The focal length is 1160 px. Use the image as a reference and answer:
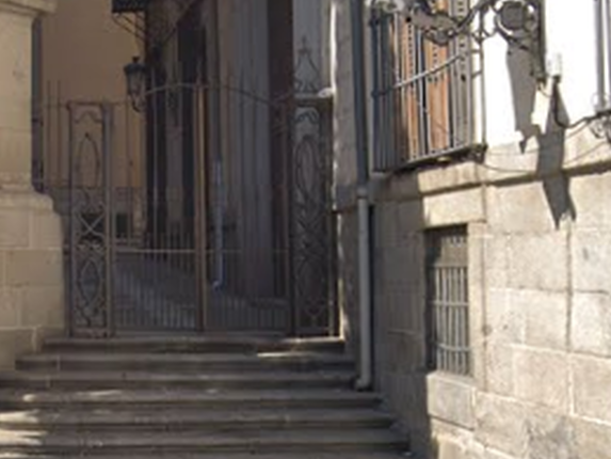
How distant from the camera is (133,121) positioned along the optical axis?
63.2 feet

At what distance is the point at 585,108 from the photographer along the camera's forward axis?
590 centimetres

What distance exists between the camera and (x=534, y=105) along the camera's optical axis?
650cm

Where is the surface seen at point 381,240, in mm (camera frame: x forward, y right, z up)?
(9154, 589, -89)

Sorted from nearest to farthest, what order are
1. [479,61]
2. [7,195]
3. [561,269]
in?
[561,269] → [479,61] → [7,195]

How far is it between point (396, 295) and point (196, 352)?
1872 millimetres

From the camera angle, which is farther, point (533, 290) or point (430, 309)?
point (430, 309)

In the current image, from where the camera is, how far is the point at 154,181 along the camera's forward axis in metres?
11.6

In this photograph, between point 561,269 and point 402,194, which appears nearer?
point 561,269

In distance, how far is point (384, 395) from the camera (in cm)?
892

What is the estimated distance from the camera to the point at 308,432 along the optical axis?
8.51 metres

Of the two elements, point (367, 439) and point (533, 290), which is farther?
point (367, 439)

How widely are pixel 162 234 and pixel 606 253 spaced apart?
6.81m

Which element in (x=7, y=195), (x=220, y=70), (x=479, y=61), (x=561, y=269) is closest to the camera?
(x=561, y=269)

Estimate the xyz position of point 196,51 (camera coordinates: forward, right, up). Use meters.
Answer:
(16.07, -1.51, 2.46)

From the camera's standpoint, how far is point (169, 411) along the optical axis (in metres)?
8.66

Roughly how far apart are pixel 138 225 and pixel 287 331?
2.27 m

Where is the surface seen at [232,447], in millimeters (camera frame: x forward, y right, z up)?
(8241, -517, -1555)

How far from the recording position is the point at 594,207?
19.1 feet

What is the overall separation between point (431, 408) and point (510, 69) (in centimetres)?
244

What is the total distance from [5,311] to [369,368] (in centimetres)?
302

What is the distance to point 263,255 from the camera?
12199mm

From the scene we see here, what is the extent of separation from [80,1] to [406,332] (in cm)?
1514
